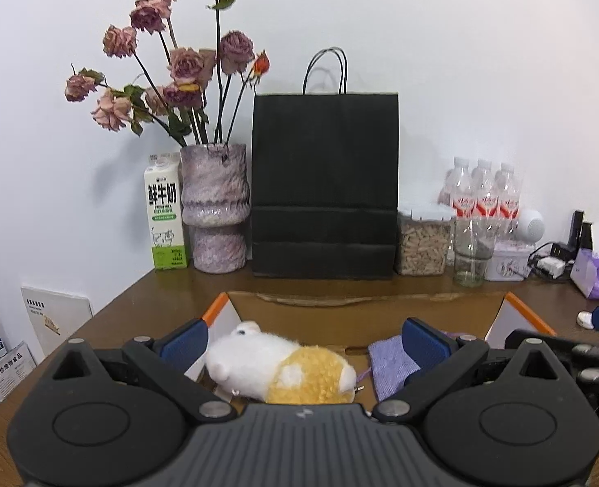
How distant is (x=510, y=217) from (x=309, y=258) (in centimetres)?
44.2

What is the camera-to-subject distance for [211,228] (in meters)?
0.541

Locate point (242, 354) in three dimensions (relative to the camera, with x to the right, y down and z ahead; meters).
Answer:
(-0.043, 0.083, 0.216)

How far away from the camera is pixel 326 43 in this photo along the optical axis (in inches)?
20.96

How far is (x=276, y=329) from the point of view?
32.9cm

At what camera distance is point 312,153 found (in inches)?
19.62

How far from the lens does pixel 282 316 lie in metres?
0.325

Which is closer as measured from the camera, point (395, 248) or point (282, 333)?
point (282, 333)

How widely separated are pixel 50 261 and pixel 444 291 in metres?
1.090

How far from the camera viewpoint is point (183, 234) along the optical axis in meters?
0.576

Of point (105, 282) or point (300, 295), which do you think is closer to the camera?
point (300, 295)

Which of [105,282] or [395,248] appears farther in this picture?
[105,282]

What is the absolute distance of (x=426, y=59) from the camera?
520 mm

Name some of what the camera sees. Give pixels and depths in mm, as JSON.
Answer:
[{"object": "white-and-yellow plush toy", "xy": [279, 370], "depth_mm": 201}]

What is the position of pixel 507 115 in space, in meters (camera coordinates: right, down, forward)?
(0.471, -0.291, 0.529)

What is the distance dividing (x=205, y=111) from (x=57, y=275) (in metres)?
0.737

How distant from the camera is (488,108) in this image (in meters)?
0.532

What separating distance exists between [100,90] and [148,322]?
623 millimetres
